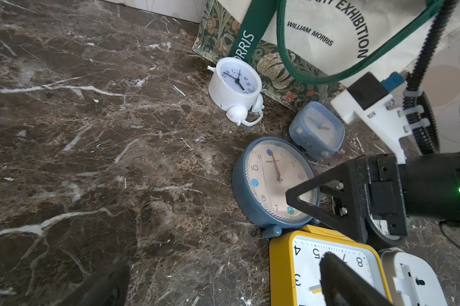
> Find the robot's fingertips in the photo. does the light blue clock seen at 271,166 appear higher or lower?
Higher
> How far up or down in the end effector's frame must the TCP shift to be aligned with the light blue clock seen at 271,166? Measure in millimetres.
50 mm down
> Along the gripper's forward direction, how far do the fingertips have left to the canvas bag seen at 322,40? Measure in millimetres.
Around 279 mm
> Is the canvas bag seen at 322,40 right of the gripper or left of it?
Right
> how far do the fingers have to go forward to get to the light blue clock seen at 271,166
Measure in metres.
Around 0.177 m
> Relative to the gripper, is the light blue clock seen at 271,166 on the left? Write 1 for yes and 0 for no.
0
